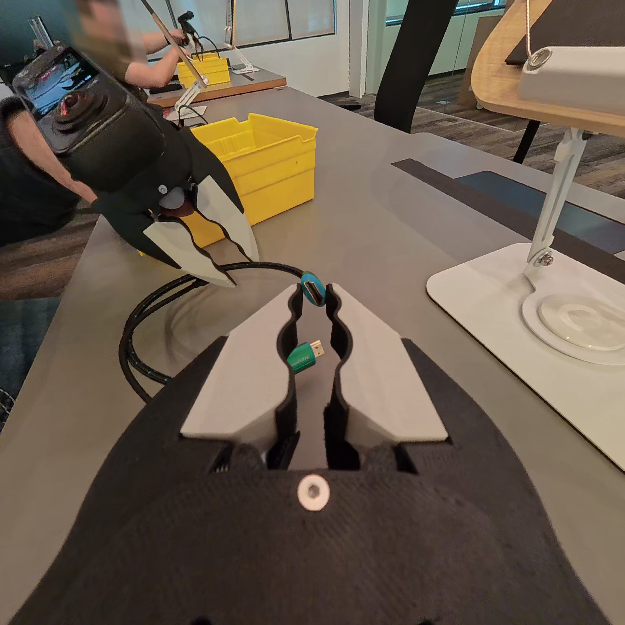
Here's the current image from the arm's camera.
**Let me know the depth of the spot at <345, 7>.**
3.867 metres

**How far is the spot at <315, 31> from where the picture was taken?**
3.943 metres

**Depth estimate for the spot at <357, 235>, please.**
0.373 metres

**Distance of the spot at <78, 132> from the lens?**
0.105 metres

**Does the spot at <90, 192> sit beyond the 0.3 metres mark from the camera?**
no

